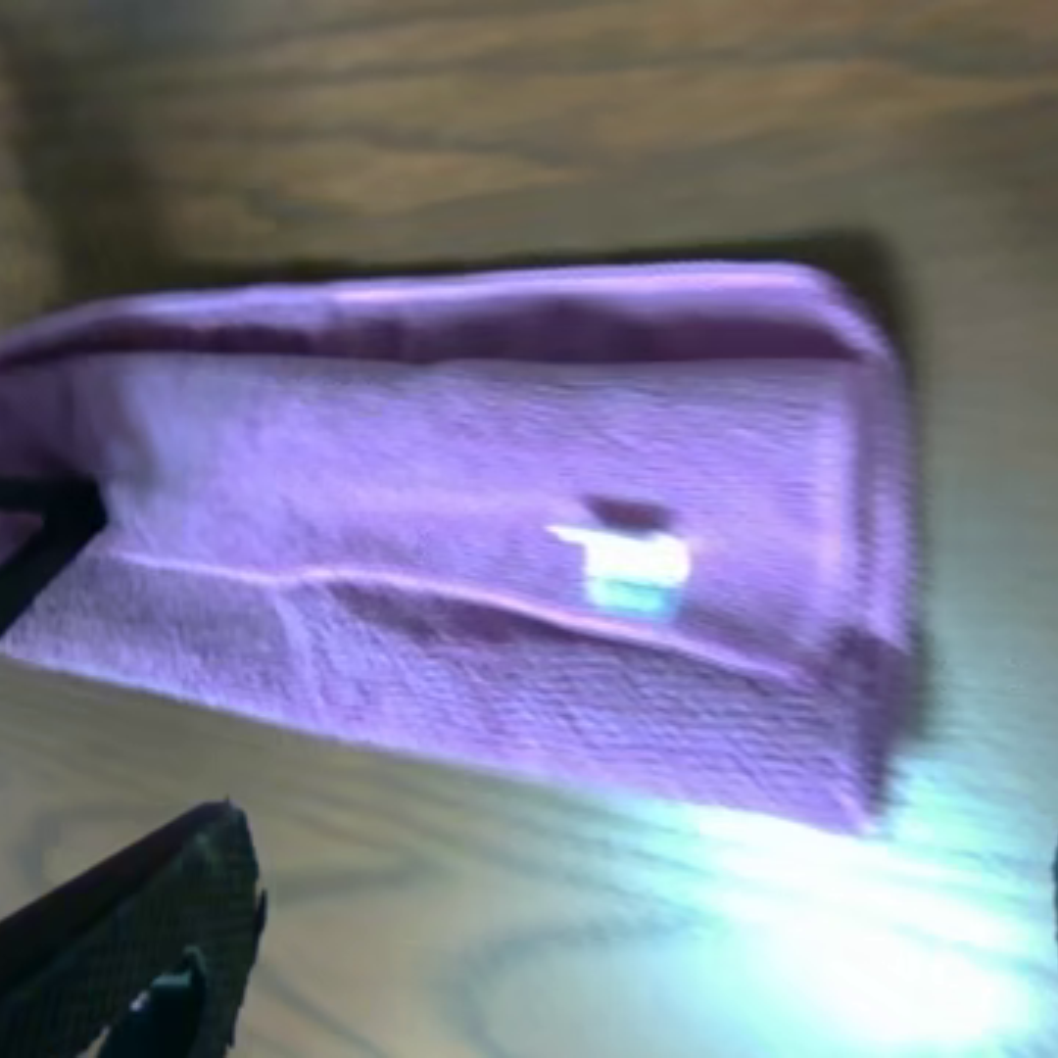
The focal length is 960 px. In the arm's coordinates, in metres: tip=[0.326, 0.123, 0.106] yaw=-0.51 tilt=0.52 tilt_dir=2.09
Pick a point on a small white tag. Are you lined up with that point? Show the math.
Small white tag: pixel (636, 562)
Spot straight below the gripper: (888, 613)
Gap right in the image ≈ -0.057 m
Gap up in the image ≈ 0.005 m
Image right, in the arm's axes = (cos(yaw), sin(yaw)) = (cos(-0.51), sin(-0.51)) = (0.873, -0.488)
Image up, in the arm's axes = (-sin(yaw), cos(yaw)) = (0.488, 0.873)
Move = gap right × image right + gap up × image up = -0.057 × (0.873, -0.488) + 0.005 × (0.488, 0.873) = (-0.047, 0.032) m
Target = tip + move = (0.326, 0.123) + (-0.047, 0.032) = (0.279, 0.155) m
Length of the move = √((-0.047)² + 0.032²) = 0.057 m
Lined up (within 0.02 m)? 0.057 ≥ 0.02, so no
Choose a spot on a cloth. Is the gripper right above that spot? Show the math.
Cloth: pixel (506, 542)
Spot straight below the gripper: (888, 613)
Gap right in the image ≈ -0.091 m
Gap up in the image ≈ 0.007 m
Image right, in the arm's axes = (cos(yaw), sin(yaw)) = (cos(-0.51), sin(-0.51)) = (0.873, -0.488)
Image up, in the arm's axes = (-sin(yaw), cos(yaw)) = (0.488, 0.873)
Move = gap right × image right + gap up × image up = -0.091 × (0.873, -0.488) + 0.007 × (0.488, 0.873) = (-0.076, 0.051) m
Target = tip + move = (0.326, 0.123) + (-0.076, 0.051) = (0.250, 0.174) m
Length of the move = √((-0.076)² + 0.051²) = 0.092 m
Lined up (within 0.02 m)? 0.092 ≥ 0.02, so no
